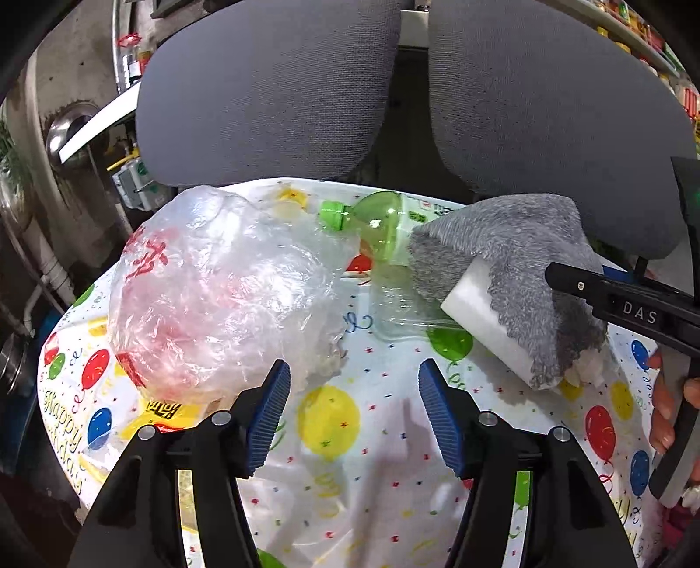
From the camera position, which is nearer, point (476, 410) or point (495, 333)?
point (476, 410)

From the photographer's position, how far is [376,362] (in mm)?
189

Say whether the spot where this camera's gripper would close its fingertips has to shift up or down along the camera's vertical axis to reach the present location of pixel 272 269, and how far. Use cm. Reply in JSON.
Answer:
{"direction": "up", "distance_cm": 5.0}

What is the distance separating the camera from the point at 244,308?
127 millimetres

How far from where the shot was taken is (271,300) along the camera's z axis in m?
0.131

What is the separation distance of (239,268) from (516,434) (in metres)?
0.146

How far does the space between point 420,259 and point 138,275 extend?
183 millimetres

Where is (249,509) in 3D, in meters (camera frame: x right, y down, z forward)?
(-0.058, 0.119, 0.108)

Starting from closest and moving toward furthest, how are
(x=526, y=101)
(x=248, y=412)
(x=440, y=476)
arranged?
(x=248, y=412), (x=440, y=476), (x=526, y=101)

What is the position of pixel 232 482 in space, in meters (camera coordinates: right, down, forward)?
(-0.030, 0.046, 0.051)

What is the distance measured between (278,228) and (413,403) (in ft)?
0.453

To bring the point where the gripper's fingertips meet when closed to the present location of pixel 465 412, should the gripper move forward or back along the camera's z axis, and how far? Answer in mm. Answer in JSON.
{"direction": "back", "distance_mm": 53}

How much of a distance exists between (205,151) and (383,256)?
0.253m

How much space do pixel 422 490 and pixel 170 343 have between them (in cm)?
15.6

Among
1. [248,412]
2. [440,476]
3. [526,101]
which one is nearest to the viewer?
[248,412]

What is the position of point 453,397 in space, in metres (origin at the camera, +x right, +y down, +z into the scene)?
(0.036, 0.035, 0.087)

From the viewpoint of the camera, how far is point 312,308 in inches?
5.53

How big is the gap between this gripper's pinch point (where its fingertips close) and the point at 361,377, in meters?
0.053

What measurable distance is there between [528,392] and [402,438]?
10.9cm

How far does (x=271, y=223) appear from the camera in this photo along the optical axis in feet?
0.528

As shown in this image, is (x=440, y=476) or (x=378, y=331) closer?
(x=440, y=476)

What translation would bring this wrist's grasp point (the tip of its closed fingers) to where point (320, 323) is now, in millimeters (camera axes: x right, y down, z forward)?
(-17, -21, 17)

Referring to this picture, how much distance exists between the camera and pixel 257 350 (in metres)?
0.123

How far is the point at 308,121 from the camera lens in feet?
0.686

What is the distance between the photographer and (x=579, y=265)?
14.4cm

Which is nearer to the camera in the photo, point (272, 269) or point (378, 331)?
point (272, 269)

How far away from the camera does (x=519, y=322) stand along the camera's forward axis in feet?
0.453
